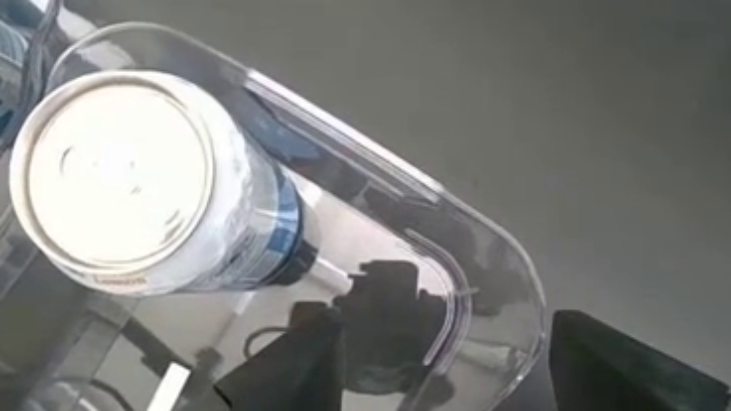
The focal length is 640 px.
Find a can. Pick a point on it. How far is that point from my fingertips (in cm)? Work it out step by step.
Where the fingertips would meet: pixel (450, 328), depth ≈ 10.9 cm
Can: pixel (159, 207), depth ≈ 17.1 cm
Forward = object depth − fingertip depth = 17.1 − 10.9 = 6.2 cm
Right of the fingertips ≈ -7.1 cm
Down from the fingertips ≈ -2.2 cm
Distance = √(forward² + right² + down²) = √(6.2² + (-7.1)² + (-2.2)²) = 9.7 cm
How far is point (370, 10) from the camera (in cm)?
31.1
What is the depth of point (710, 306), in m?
0.297
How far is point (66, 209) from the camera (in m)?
0.171
